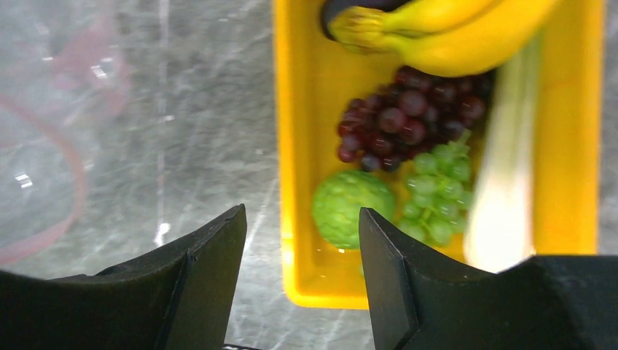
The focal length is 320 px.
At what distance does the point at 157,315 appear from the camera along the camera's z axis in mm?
66

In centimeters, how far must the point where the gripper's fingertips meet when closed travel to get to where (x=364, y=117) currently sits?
14.7

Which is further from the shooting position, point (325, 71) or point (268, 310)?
point (268, 310)

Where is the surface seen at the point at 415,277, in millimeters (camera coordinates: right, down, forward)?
(22, 23, 69)

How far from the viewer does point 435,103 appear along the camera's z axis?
0.848 feet

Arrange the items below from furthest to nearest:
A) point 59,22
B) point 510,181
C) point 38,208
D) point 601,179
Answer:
1. point 38,208
2. point 59,22
3. point 601,179
4. point 510,181

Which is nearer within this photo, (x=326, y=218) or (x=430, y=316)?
(x=430, y=316)

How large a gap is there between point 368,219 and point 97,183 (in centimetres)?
37.5

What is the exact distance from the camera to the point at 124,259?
37.5 cm

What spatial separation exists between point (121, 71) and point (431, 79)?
33.3 centimetres

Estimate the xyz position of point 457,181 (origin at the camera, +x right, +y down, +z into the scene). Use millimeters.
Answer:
(120, 7, 265)

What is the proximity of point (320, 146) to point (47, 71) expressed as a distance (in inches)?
13.37

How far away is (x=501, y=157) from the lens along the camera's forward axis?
265mm

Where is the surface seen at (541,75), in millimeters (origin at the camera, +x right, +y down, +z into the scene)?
(201, -87, 276)

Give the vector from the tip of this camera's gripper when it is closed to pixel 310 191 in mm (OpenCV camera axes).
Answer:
(2, -2, 154)

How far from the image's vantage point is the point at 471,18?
0.700ft

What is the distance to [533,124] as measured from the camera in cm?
26.7

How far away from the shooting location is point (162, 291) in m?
0.068

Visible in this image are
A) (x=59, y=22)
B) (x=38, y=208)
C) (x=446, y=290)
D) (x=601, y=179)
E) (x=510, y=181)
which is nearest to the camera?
(x=446, y=290)

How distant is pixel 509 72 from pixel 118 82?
39.9 cm

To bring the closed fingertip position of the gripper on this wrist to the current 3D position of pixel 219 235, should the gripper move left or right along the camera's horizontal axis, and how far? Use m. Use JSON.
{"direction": "left", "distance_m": 0.027}

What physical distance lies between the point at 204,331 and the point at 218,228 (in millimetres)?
32

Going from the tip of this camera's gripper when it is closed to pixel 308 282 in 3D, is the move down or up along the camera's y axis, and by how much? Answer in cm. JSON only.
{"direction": "down", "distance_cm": 8.0}

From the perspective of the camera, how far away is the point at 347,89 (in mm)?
317

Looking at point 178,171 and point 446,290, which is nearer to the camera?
point 446,290

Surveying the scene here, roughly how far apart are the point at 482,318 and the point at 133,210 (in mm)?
401

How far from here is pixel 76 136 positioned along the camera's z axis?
37.2cm
